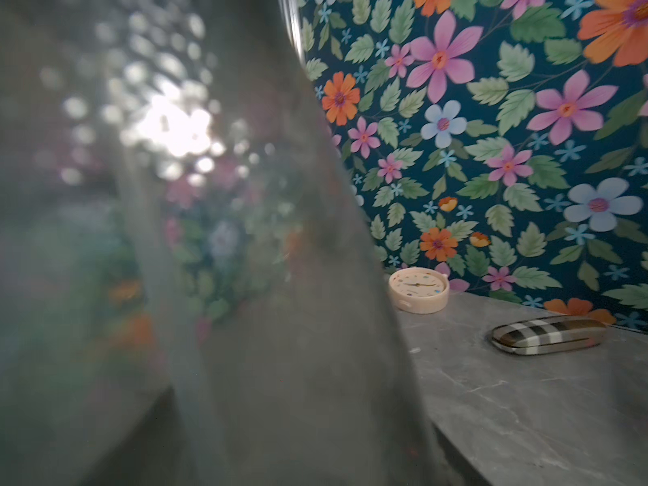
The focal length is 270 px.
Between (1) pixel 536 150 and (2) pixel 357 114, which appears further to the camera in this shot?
(2) pixel 357 114

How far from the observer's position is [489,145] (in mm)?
557

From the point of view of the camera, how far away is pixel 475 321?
0.552 meters

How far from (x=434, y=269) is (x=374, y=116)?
1.232 feet

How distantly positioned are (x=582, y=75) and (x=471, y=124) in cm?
14.7

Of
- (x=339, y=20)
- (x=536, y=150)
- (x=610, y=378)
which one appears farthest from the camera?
(x=339, y=20)

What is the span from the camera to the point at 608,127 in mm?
473

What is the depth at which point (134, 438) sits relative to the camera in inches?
1.91

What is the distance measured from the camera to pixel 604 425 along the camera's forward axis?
38.3cm

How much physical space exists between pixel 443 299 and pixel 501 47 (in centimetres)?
42.8

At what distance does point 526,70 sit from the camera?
0.492 meters

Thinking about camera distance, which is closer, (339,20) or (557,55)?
(557,55)

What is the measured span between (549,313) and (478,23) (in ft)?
1.645

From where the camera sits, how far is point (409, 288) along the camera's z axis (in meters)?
0.610

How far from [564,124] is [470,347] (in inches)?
14.73

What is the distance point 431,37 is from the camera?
0.539 metres

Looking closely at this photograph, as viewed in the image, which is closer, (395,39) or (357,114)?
(395,39)

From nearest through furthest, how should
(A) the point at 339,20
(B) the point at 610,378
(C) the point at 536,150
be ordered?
(B) the point at 610,378, (C) the point at 536,150, (A) the point at 339,20

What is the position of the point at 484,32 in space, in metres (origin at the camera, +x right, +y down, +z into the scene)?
(0.267, -0.333, 0.499)

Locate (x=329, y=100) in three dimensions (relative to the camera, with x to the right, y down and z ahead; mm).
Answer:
(9, -340, 702)

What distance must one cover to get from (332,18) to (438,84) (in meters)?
0.284

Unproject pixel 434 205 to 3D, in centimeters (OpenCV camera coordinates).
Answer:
(24.5, -7.9, 65.4)

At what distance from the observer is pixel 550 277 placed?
22.99 inches
